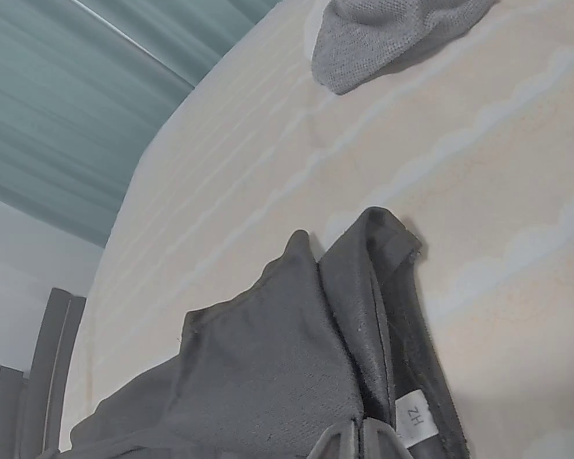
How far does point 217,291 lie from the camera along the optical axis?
0.866 ft

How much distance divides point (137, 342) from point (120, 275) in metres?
0.27

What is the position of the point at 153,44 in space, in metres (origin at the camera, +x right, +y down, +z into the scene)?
(-0.660, -0.878, 1.319)

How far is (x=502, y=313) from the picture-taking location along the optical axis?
0.314 ft

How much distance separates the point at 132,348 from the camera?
1.224 feet

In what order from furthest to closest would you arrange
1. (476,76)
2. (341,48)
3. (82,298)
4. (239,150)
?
(82,298) > (239,150) > (341,48) > (476,76)

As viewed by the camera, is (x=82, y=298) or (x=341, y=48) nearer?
(x=341, y=48)

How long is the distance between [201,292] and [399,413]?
0.23 metres

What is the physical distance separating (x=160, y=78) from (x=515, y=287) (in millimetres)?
1733

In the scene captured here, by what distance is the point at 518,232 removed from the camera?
10.5 cm

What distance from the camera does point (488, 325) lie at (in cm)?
9.8

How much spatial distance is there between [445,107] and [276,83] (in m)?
0.30

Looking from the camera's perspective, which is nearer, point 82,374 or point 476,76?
point 476,76

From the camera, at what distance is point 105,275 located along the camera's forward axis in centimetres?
73.4

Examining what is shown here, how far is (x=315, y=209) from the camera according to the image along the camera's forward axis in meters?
0.21

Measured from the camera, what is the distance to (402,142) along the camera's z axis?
7.14 inches

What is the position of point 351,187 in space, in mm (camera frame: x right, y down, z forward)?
(42, -28, 196)

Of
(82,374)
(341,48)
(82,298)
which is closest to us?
(341,48)

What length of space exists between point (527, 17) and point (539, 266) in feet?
0.63

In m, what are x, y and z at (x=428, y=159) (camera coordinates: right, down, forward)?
(0.079, -0.042, 0.160)

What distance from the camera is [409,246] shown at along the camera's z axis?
0.433 feet

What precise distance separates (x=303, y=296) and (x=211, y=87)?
0.81 meters

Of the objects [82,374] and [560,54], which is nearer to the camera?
[560,54]
